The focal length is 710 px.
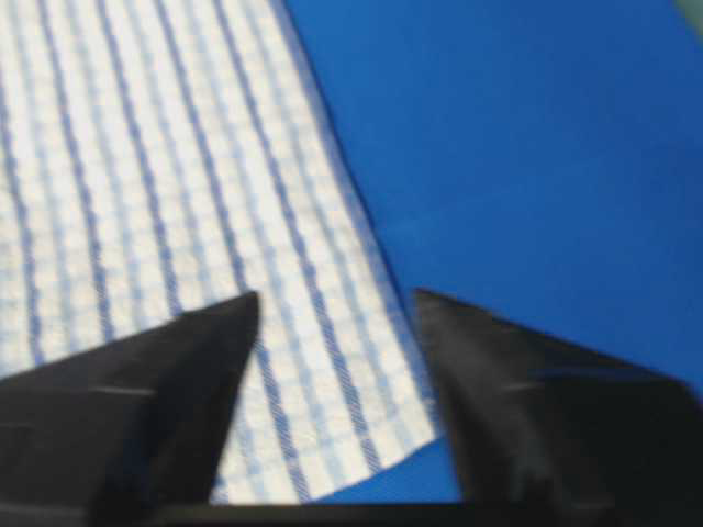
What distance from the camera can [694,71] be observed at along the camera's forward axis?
339 mm

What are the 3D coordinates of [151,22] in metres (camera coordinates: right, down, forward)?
(-0.096, -0.123, 0.348)

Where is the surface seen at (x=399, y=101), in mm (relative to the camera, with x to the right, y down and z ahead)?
(24, -79, 329)

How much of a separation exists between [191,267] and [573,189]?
165mm

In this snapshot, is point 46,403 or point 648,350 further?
point 648,350

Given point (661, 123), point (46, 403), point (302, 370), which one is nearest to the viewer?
point (46, 403)

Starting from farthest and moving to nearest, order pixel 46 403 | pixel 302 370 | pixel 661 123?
pixel 661 123 → pixel 302 370 → pixel 46 403

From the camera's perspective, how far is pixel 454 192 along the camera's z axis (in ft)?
1.006

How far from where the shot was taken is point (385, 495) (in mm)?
252

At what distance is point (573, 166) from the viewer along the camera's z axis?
313 millimetres

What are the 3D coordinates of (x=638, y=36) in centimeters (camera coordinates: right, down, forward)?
(14.3, -11.6, 34.9)

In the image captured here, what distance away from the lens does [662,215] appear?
11.88 inches

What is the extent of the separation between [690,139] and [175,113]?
0.232 metres

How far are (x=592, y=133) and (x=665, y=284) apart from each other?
0.078 metres

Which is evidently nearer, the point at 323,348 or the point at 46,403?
the point at 46,403

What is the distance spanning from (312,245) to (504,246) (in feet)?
0.260

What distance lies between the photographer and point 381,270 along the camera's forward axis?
0.951ft

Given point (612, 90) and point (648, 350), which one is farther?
point (612, 90)

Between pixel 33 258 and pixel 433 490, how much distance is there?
181 millimetres

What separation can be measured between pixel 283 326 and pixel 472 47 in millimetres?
169

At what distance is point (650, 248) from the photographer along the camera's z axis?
295 mm

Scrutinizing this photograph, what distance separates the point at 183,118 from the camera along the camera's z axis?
0.321 m

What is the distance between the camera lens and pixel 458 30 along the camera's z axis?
1.150 feet
